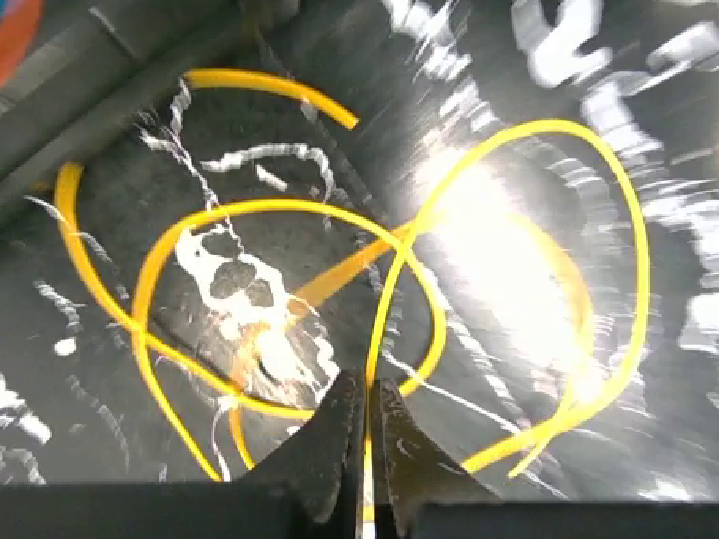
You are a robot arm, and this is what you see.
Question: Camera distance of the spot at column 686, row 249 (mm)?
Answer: around 194 mm

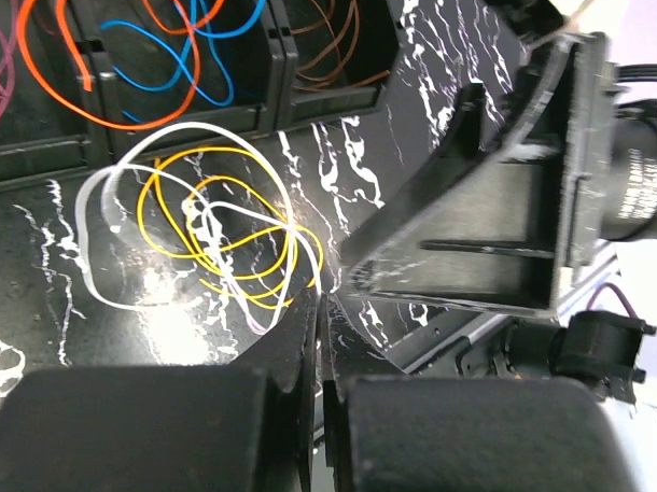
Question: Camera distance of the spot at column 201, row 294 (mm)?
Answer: around 329 mm

